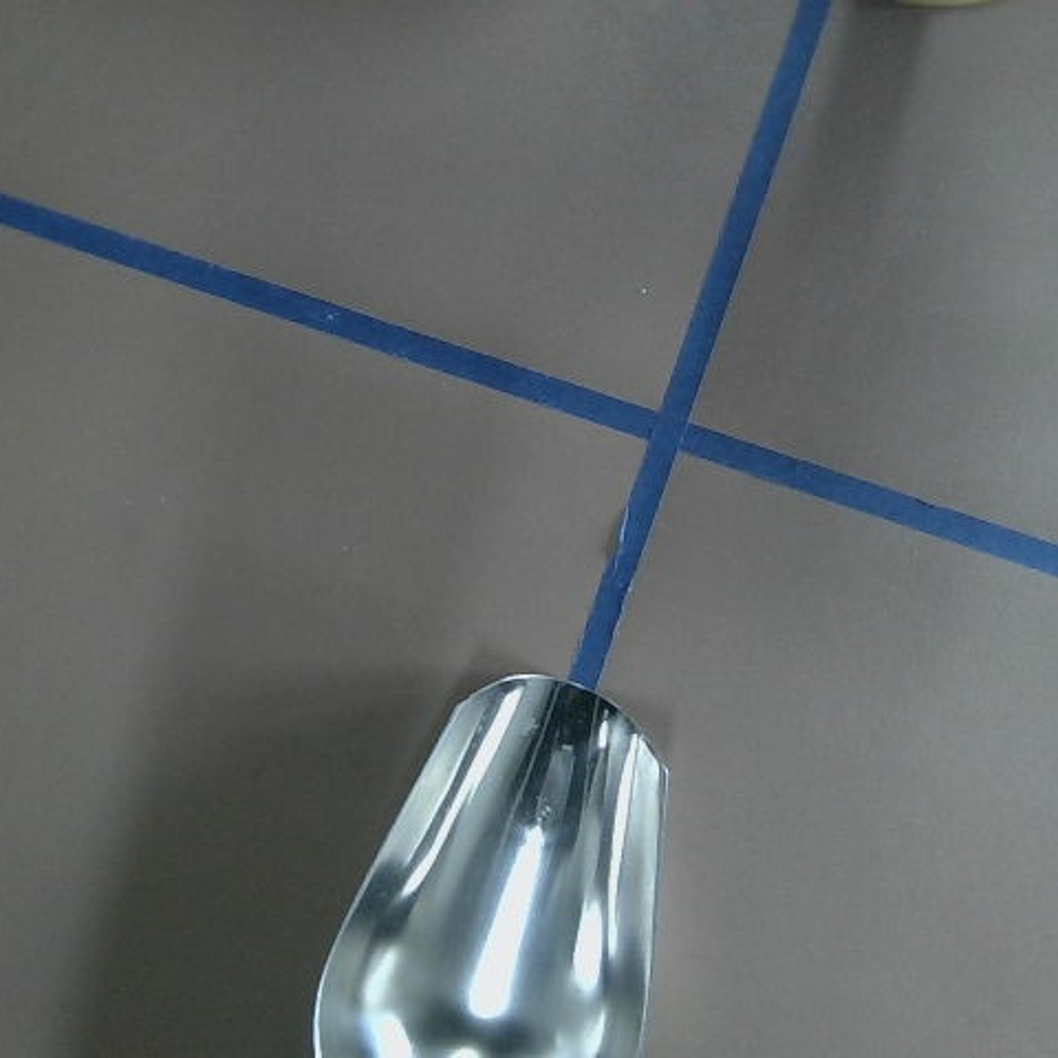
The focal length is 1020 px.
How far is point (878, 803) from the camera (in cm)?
33.7
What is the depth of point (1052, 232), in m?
0.34
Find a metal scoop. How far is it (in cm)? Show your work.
Position in the image: (494, 937)
Edge pixels: (375, 862), (656, 886)
Apparent span = sqrt((656 - 375)^2 + (886 - 862)^2) = 282 px
Real span ≈ 8.9 cm
Distance from the camera = focal length * real span / apparent span = 1020 * 8.9 / 282 = 32.2 cm
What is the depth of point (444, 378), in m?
0.34
